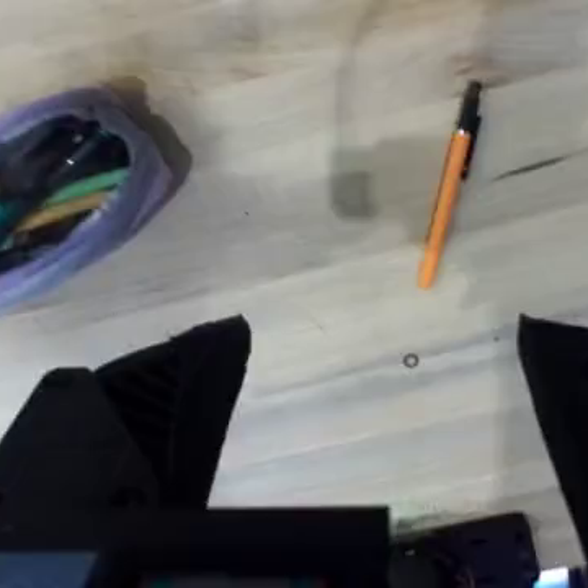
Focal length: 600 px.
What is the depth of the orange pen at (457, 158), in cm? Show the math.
Real size ≈ 14.4 cm
Opposite edges: (422, 288), (479, 82)
Apparent size = √((479 − 422)² + (288 − 82)²) = 214 px
Distance from the camera = focal length × real size / apparent size = 600 × 14.4 / 214 = 40.4 cm
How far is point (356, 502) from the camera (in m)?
0.49
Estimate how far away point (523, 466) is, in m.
0.48
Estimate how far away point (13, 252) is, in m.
0.39
